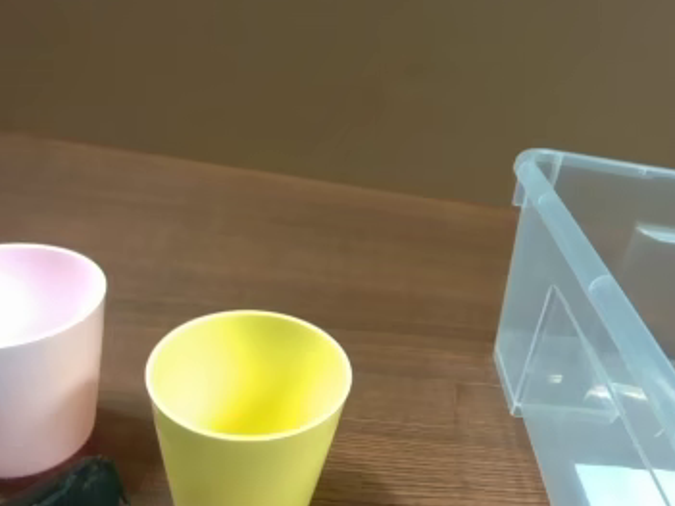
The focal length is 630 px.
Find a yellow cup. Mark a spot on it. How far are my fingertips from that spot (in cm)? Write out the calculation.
Where the fingertips would meet: pixel (419, 490), depth: about 9.5 cm
Yellow cup: pixel (245, 370), depth: about 27.9 cm
Forward = object depth - fingertip depth = 27.9 - 9.5 = 18.4 cm
Right of the fingertips: about -8.0 cm
Down from the fingertips: about 1.2 cm
Straight-line distance = sqrt(forward^2 + right^2 + down^2) = sqrt(18.4^2 + (-8.0)^2 + 1.2^2) = 20.1 cm
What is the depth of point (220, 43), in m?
0.54
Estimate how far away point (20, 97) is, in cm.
55.3
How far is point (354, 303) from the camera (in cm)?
44.1
